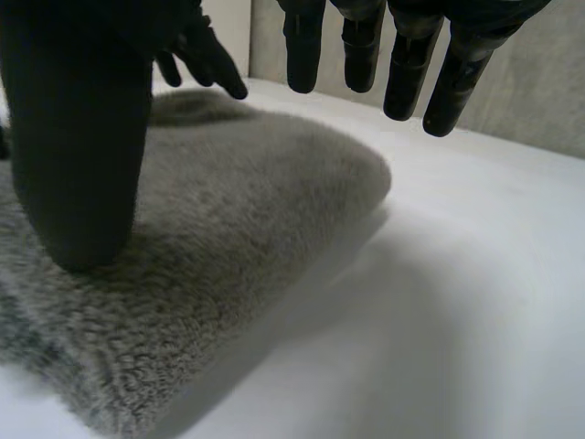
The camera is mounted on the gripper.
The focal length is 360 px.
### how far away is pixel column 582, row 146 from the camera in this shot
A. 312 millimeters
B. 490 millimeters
B.

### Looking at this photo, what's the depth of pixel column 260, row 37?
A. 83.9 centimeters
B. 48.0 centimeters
A.

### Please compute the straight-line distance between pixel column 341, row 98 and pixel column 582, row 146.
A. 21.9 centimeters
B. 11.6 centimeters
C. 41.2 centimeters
C.

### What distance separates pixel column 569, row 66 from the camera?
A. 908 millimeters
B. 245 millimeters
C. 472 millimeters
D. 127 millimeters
C.

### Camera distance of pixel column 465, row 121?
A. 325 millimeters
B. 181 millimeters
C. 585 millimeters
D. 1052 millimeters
C.

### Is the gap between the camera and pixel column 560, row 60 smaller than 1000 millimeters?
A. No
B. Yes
B.

